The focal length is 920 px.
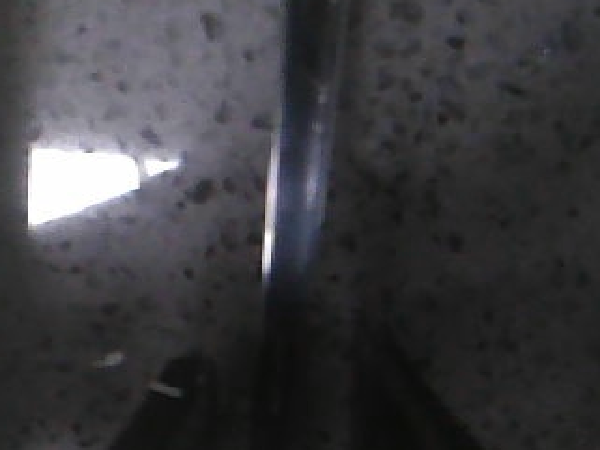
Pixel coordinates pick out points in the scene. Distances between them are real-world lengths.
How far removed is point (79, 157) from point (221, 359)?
0.03 metres

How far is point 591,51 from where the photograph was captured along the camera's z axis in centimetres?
11.7

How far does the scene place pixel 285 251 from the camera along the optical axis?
12.2 centimetres

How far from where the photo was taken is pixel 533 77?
118 mm

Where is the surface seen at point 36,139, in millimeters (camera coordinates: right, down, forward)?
(-34, -11, 118)

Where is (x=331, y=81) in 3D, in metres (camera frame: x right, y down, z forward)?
(0.004, -0.018, 0.117)

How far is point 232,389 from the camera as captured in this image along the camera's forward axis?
128 millimetres

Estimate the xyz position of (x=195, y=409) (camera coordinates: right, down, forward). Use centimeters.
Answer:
(-1.1, 1.9, 9.7)

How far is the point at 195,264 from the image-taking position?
12.3 cm

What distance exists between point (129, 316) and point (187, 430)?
0.04 m

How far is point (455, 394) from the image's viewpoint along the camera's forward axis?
129 mm

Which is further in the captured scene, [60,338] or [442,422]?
[60,338]

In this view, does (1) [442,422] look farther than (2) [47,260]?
No

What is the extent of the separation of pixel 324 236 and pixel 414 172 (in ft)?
0.05

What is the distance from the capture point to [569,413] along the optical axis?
0.13 m

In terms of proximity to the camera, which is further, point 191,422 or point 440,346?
point 440,346

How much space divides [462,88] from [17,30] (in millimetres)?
57

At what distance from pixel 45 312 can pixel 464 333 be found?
57 millimetres

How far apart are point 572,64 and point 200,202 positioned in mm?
51

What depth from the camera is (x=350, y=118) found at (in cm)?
11.9

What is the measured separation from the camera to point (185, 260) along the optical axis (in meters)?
0.12
